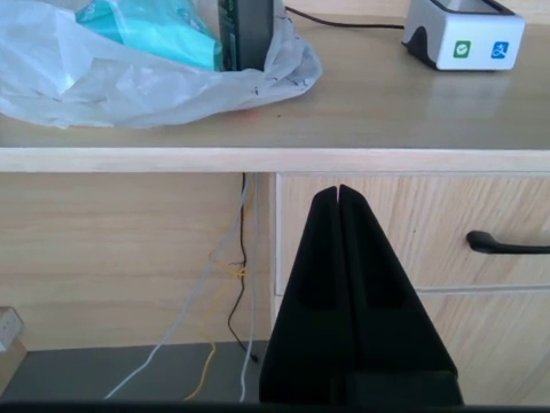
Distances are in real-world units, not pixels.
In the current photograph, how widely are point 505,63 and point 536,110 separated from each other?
113mm

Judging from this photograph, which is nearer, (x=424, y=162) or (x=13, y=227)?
(x=424, y=162)

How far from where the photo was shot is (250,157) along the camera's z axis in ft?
0.865

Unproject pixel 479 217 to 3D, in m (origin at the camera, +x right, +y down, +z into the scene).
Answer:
(0.169, 0.010, 0.299)

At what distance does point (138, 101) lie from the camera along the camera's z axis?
21.8 centimetres

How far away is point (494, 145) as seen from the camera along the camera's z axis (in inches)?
10.49

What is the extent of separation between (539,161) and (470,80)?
0.123 meters

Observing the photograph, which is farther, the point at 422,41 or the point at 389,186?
the point at 422,41

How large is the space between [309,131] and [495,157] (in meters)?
0.138

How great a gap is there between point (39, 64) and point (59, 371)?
1158 mm

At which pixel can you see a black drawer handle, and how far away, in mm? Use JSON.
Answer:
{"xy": [539, 249], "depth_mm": 303}

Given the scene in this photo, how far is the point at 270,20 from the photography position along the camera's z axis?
1.037ft

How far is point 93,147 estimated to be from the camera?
262 millimetres

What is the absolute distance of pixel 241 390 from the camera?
1046mm

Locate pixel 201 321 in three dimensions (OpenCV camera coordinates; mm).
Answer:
(-215, 338, 1110)

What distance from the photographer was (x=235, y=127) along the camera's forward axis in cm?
28.0

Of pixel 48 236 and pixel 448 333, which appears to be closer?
pixel 448 333

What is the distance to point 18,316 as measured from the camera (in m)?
1.051
